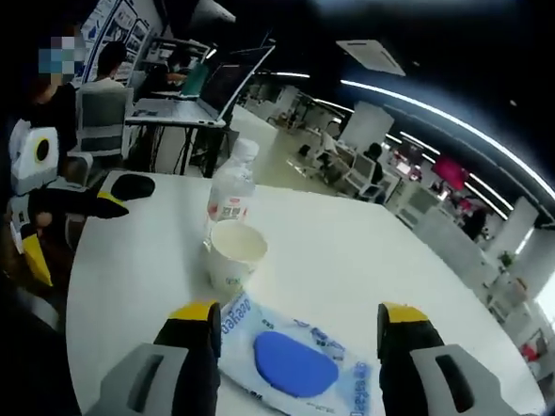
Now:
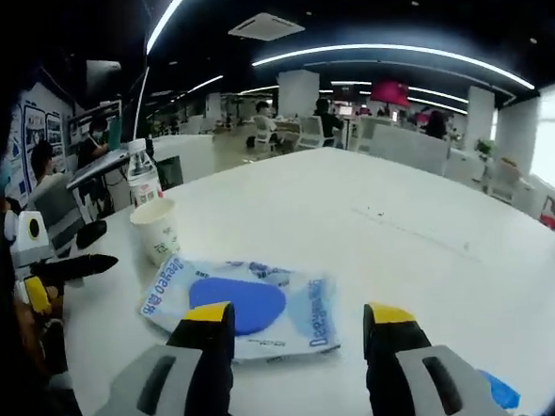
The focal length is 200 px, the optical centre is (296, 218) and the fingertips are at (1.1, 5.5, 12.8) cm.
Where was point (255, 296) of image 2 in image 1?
[313, 363]
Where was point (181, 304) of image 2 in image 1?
[245, 352]
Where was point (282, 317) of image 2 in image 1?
[333, 389]
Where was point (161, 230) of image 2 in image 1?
[245, 269]
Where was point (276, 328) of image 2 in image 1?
[327, 397]
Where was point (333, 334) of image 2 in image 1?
[369, 412]
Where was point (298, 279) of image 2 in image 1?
[350, 358]
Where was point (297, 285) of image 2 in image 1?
[349, 364]
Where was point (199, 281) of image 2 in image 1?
[265, 333]
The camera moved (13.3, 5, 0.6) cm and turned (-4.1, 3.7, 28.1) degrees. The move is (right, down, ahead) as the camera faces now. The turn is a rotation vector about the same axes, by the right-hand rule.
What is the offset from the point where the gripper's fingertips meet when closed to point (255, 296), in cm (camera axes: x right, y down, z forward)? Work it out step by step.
Match in image 1: (313, 363)
Lens distortion: too large to triangulate
Estimated depth ≈ 19.8 cm
Right of the camera ≈ -4.4 cm
Down from the camera ≈ 8.4 cm
From the fingertips = (right, down, depth) - fingertips = (-4.4, 8.4, 19.8) - (1.1, 5.5, 12.8) = (-5.5, 2.9, 7.0) cm
Between the fingers? no
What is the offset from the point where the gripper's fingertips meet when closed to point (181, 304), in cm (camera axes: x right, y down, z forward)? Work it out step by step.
Match in image 1: (245, 352)
Lens distortion: too large to triangulate
Estimated depth ≈ 17.8 cm
Right of the camera ≈ -12.7 cm
Down from the camera ≈ 9.5 cm
From the fingertips = (right, down, depth) - fingertips = (-12.7, 9.5, 17.8) - (1.1, 5.5, 12.8) = (-13.8, 4.0, 5.0) cm
Between the fingers? no
